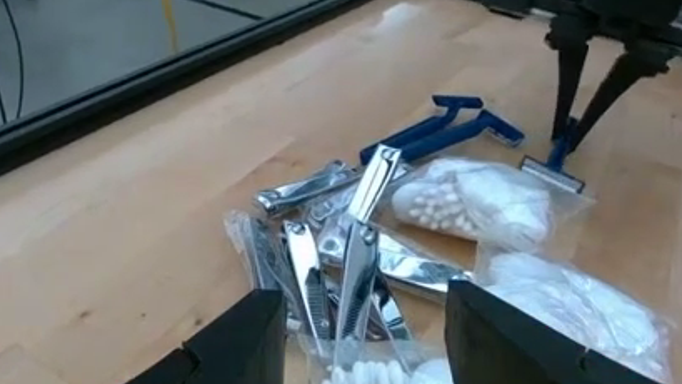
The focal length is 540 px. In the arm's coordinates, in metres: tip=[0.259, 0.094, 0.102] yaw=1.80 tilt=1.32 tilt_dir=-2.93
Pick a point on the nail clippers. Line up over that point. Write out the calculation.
Nail clippers: at (334, 239)
Where the gripper would land: below the image
Gap right in the image: about 0.008 m
Gap up in the image: about 0.135 m
Image right, in the arm's axes = (cos(yaw), sin(yaw)) = (cos(1.80), sin(1.80)) = (-0.227, 0.974)
Image up, in the arm's axes = (-sin(yaw), cos(yaw)) = (-0.974, -0.227)
Move = gap right * image right + gap up * image up = 0.008 * (-0.227, 0.974) + 0.135 * (-0.974, -0.227) = (-0.133, -0.023) m
New position = tip + move = (0.259, 0.094) + (-0.133, -0.023) = (0.126, 0.071) m
Length of the move = sqrt((-0.133)^2 + (-0.023)^2) = 0.135 m
Lined up already (within 0.02 m)? 0.135 >= 0.02, so no
